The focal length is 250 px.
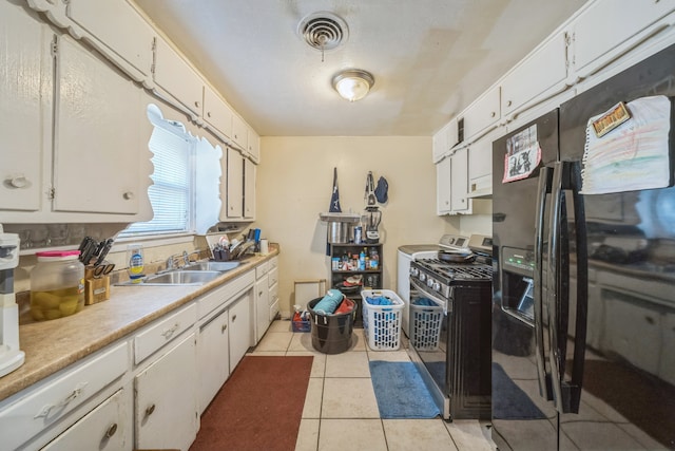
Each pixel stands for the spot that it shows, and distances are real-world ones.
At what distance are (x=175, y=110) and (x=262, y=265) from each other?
152 centimetres

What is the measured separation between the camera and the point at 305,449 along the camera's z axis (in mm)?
1371

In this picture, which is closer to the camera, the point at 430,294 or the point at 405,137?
the point at 430,294

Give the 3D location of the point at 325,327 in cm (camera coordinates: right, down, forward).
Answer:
(-11, 95, 230)

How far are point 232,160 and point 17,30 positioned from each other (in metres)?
1.71

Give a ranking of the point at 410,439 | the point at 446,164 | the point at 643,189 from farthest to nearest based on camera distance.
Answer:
the point at 446,164 → the point at 410,439 → the point at 643,189

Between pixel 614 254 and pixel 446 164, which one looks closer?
pixel 614 254

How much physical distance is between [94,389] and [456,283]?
1681 mm

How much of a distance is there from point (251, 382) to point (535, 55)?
3.00 meters

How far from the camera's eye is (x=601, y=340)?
0.78m

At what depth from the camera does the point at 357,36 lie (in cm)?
148

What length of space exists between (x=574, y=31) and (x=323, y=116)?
1923mm

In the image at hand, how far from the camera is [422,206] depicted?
3.26 meters

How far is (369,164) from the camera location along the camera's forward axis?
325cm

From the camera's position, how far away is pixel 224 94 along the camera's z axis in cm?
219

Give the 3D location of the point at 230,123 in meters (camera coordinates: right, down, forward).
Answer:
(-1.03, -0.99, 2.38)

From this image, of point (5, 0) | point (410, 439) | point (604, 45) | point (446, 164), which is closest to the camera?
point (5, 0)

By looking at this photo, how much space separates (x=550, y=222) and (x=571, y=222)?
0.23 feet

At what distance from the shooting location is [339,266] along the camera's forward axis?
9.89ft

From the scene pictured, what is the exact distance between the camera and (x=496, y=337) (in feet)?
4.20

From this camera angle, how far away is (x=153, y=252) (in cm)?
189

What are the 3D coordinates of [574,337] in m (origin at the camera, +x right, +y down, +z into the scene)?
(0.80, 0.38, 0.84)

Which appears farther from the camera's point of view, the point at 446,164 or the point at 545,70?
the point at 446,164
